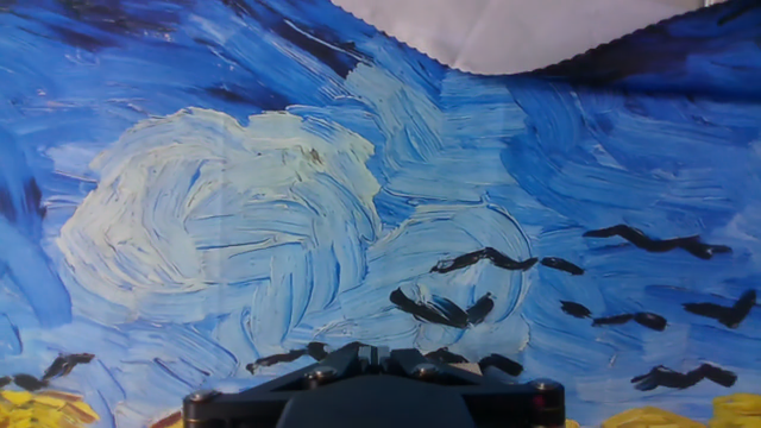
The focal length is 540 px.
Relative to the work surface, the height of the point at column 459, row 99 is 0.000 meters.
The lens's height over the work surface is 0.366 meters.
